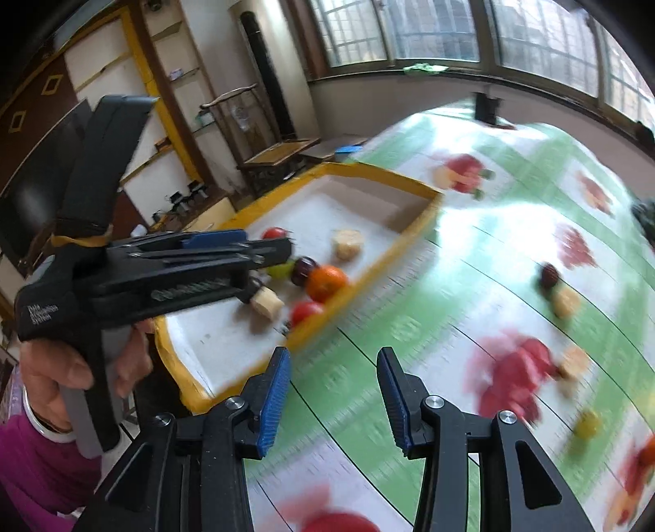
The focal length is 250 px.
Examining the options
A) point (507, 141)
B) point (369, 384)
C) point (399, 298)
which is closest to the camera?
point (369, 384)

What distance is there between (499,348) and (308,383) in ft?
0.504

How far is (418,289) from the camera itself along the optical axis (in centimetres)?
21.6

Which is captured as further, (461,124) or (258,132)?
(258,132)

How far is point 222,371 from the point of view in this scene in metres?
0.204

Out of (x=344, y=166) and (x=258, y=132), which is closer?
(x=344, y=166)

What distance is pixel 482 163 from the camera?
28.0 cm

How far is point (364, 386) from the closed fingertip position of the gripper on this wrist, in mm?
61

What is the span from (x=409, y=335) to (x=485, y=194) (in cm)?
23.0

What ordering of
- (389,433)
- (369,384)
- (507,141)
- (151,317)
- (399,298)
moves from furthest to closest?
(507,141), (399,298), (369,384), (389,433), (151,317)

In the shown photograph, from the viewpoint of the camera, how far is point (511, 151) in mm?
273

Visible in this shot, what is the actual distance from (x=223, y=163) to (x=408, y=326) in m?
2.066

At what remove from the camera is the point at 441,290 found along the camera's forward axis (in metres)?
0.208

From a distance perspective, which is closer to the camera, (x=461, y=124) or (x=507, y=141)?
(x=507, y=141)

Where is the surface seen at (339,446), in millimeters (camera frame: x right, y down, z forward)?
(7, 106, 149)

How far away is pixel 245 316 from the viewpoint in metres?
0.237

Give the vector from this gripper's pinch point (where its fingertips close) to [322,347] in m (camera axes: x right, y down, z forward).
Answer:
(-0.007, 0.009, 0.072)

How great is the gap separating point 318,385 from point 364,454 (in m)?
0.063

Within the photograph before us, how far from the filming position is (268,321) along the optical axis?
0.227 m

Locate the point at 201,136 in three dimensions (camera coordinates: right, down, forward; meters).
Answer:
(-0.966, -1.162, 1.467)

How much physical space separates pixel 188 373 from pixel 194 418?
0.429 ft

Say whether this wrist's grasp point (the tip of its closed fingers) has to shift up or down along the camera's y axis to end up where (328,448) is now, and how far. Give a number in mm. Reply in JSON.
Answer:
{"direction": "down", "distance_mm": 72}

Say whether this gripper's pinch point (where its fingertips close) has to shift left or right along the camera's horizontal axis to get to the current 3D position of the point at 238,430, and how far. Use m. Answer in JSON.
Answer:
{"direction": "left", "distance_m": 0.030}

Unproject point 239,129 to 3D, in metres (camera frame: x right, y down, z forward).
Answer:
(-0.603, -1.080, 1.357)

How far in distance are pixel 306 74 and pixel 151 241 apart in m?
2.098

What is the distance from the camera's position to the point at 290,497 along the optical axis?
5.11 inches

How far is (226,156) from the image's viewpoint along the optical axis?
1.694 m
